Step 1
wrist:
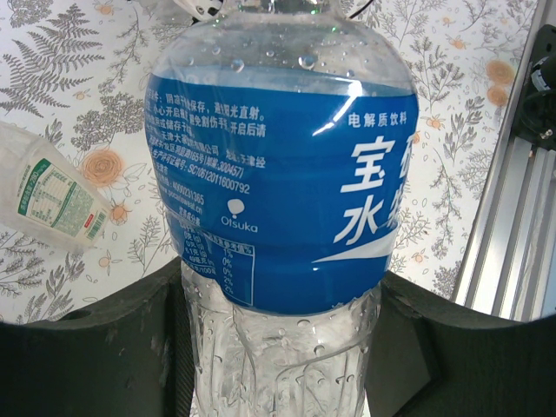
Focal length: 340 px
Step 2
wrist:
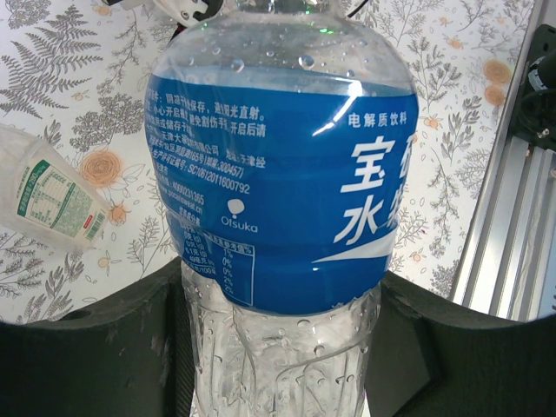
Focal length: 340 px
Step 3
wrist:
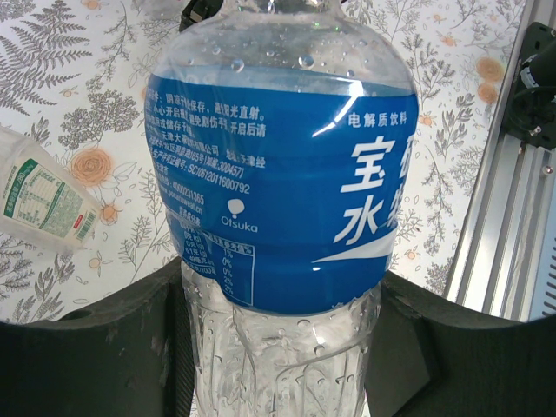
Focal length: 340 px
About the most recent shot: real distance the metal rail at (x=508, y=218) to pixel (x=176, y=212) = 42 cm
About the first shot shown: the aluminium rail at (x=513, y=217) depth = 38 cm
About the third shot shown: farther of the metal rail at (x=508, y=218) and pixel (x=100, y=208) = The metal rail at (x=508, y=218)
